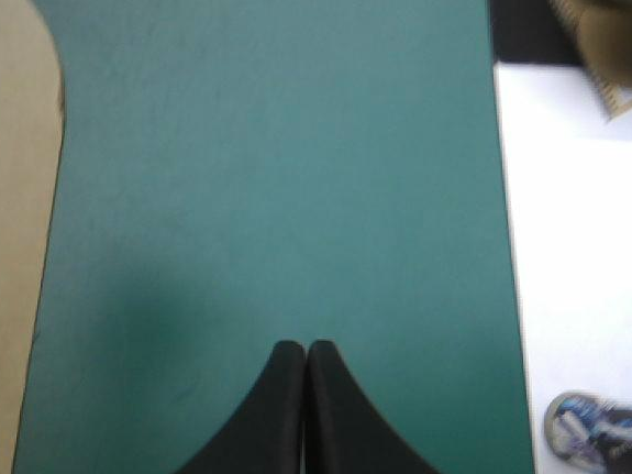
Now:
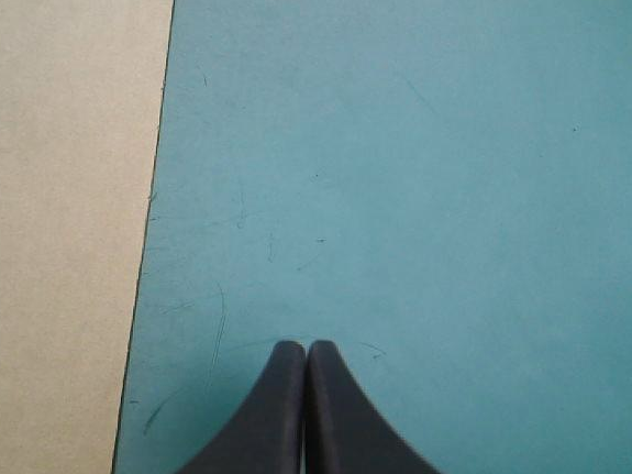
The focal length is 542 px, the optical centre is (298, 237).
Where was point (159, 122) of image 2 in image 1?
[43, 286]
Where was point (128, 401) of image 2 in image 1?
out of view
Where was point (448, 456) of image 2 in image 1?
out of view
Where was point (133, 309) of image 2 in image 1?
[10, 467]
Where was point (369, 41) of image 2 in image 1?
[249, 207]
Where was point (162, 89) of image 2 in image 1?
[47, 253]
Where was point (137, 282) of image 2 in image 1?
[15, 440]
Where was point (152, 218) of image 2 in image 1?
[31, 380]
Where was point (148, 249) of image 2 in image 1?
[27, 410]
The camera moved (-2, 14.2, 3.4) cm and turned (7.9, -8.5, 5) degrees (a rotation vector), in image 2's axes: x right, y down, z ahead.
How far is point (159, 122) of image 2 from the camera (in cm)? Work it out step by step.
In image 1: (43, 286)
Lens distortion: small
With the camera's turn undone = (43, 286) rotated by (-7.9, 8.5, -5) degrees = (139, 376)
Parallax in y = 376 − 122 = 254 px
Pixels from centre = 376 − 237 = 139 px
Depth = (focal length × move down − pixels from centre × move ahead) / parallax = (542 × 14.2 − 139 × 3.4) / 254 = (7696.4 − 472.6) / 254 = 7223.8 / 254 = 28.4 cm
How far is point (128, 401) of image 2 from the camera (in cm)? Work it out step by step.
In image 1: out of view, so can't triangulate
Depth ≈ 25.0 cm
